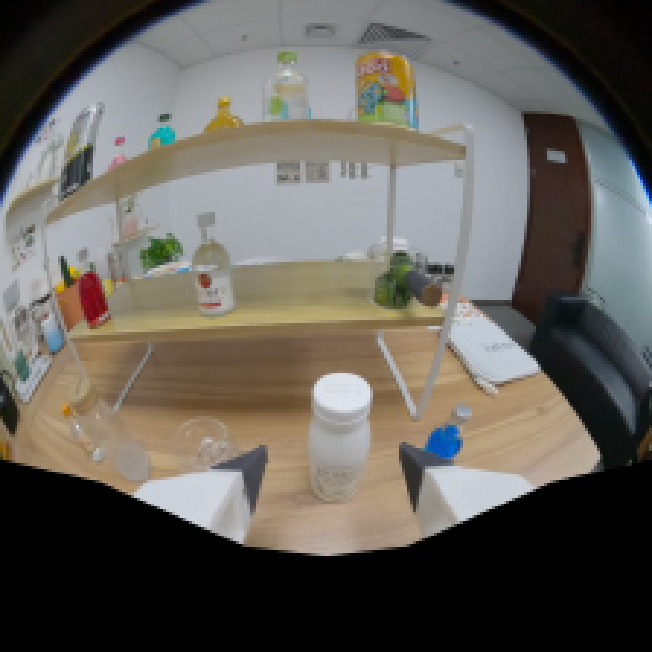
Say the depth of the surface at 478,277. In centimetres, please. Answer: Roughly 229.7 centimetres.
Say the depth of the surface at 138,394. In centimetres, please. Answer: It's roughly 33.5 centimetres from the lens.
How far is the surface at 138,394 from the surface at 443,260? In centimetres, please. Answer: Just about 243.3 centimetres.
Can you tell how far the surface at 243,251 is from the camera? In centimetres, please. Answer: Maybe 195.0 centimetres.
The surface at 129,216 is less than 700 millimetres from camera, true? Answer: No
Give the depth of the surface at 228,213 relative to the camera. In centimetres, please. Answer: Around 177.0 centimetres.
